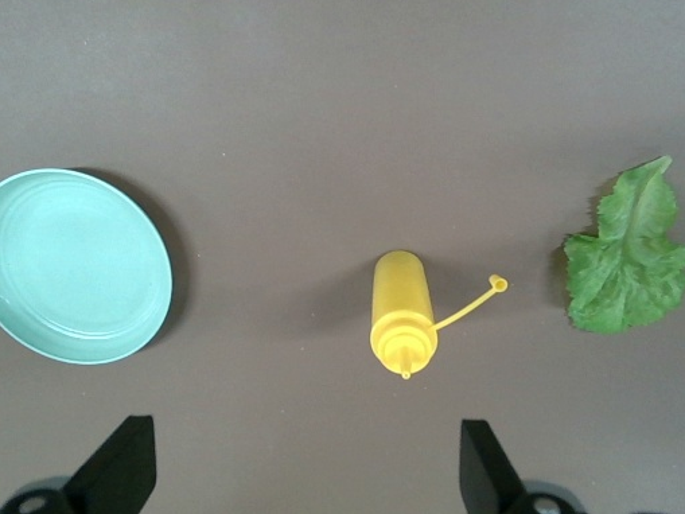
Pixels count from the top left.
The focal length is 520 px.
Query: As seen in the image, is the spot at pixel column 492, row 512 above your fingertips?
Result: no
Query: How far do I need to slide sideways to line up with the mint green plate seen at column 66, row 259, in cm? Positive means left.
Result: +26.0
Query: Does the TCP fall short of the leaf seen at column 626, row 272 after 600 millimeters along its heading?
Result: no
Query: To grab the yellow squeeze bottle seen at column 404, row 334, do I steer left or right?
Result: right
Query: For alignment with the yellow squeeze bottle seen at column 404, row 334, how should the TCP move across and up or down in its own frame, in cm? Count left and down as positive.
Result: (-5.2, +2.5)
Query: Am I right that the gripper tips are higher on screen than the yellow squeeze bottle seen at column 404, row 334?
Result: no
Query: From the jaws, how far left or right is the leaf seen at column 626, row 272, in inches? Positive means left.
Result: -10.7
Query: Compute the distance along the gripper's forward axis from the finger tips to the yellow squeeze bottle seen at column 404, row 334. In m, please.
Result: 0.188
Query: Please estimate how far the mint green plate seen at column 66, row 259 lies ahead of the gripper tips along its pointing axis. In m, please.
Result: 0.349
